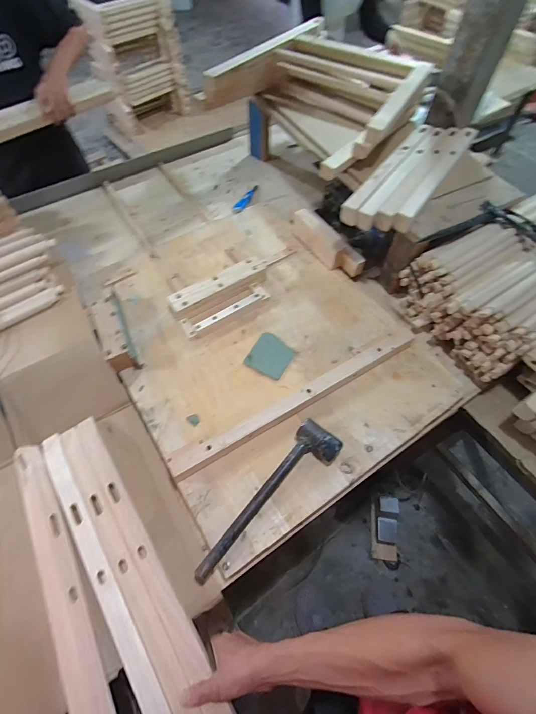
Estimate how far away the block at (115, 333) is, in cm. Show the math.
Endpoints: (97, 300), (125, 370)
True size ≈ 17.2 cm
Apparent size = sqrt((125 - 97)^2 + (370 - 300)^2) = 75 px
Focal length ≈ 340 px
Depth = focal length * true size / apparent size = 340 * 17.2 / 75 = 78.0 cm
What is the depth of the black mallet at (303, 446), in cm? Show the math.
Endpoints: (319, 424), (201, 585)
True size ≈ 35.6 cm
Apparent size = sqrt((319 - 201)^2 + (585 - 424)^2) = 200 px
Depth = focal length * true size / apparent size = 340 * 35.6 / 200 = 60.5 cm
